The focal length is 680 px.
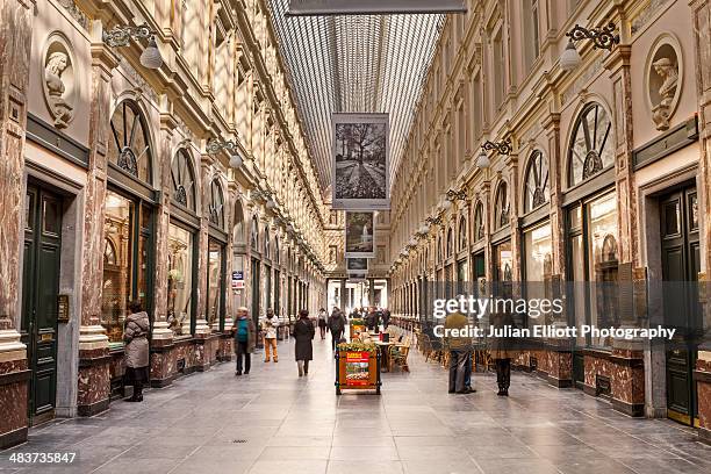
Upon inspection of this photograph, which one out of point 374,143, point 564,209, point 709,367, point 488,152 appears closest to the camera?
point 709,367

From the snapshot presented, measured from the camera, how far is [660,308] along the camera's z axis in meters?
9.03

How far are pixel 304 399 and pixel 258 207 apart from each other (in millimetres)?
14524

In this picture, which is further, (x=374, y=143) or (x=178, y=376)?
(x=374, y=143)

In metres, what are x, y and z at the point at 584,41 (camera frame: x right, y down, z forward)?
(3.89, -3.32, 11.46)

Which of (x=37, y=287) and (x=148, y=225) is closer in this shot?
(x=37, y=287)

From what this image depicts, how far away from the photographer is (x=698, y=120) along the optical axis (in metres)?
7.62

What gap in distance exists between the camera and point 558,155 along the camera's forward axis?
43.1ft

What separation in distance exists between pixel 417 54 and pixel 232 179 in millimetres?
19063

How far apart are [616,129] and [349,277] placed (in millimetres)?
51662

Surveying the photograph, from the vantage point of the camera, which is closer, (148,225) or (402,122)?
(148,225)

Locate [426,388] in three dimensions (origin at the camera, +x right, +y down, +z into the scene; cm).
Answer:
(137, 292, 1301)

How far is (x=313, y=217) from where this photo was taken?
5559 cm

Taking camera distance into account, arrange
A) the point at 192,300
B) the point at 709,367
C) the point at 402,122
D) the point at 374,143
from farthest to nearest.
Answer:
the point at 402,122 → the point at 374,143 → the point at 192,300 → the point at 709,367

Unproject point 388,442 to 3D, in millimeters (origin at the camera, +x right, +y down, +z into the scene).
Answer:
(379, 2348, 7738)

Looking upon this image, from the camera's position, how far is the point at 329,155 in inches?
2584

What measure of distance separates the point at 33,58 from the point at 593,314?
9604mm

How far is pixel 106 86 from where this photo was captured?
1024 cm

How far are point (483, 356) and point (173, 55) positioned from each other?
33.6 feet

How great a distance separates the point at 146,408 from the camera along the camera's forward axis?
1027 centimetres

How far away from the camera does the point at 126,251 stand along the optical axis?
467 inches

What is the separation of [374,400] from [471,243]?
38.5 ft

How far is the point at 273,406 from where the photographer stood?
10.5 meters
